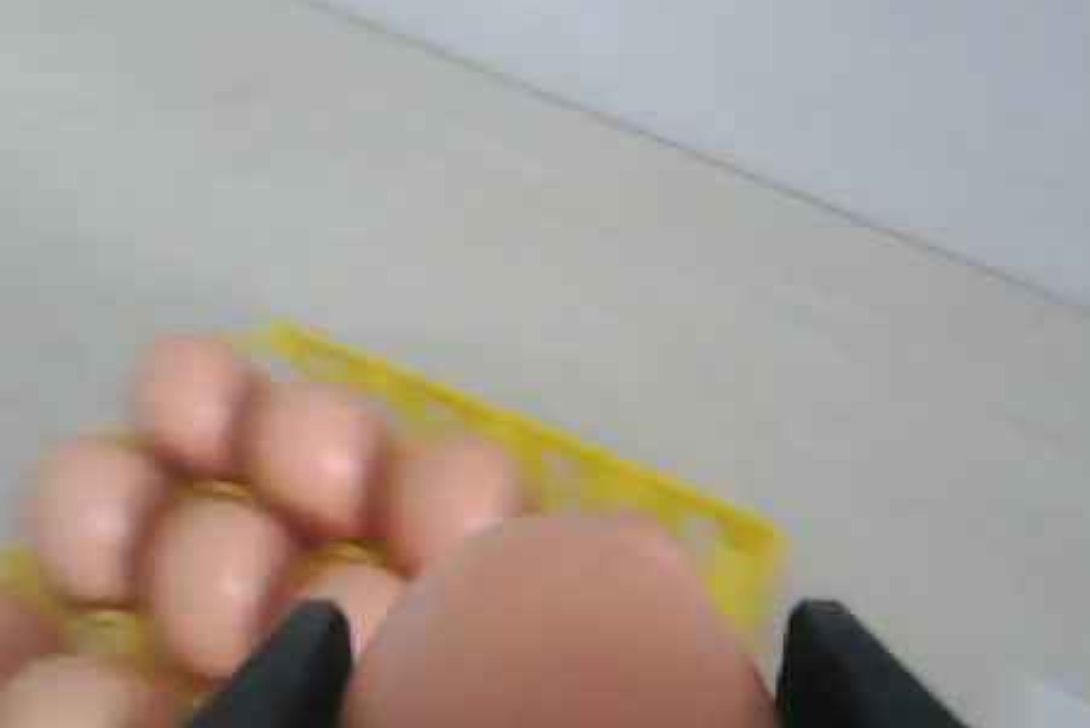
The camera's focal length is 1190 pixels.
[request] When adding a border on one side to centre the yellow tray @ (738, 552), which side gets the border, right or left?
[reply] right
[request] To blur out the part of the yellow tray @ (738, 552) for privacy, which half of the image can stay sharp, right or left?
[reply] left
